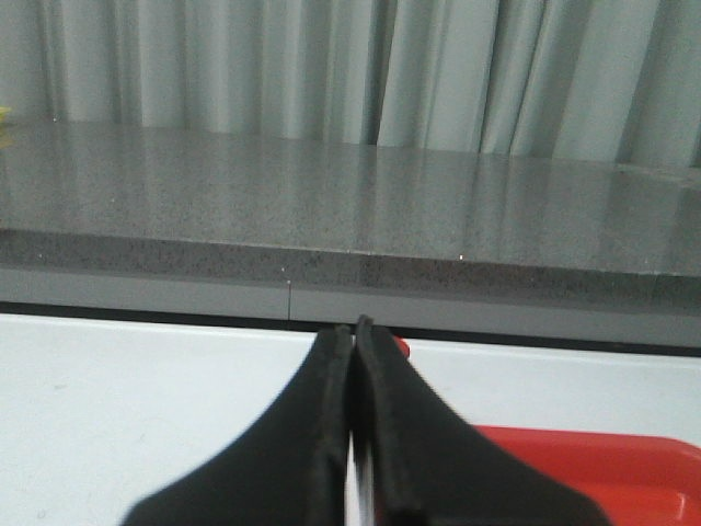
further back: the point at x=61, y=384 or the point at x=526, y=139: point at x=526, y=139
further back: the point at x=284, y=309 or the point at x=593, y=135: point at x=593, y=135
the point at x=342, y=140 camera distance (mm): 1166
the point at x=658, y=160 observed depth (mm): 1192
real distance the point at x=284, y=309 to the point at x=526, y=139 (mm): 770
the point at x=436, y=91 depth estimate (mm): 1122
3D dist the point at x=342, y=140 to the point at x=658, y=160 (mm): 698
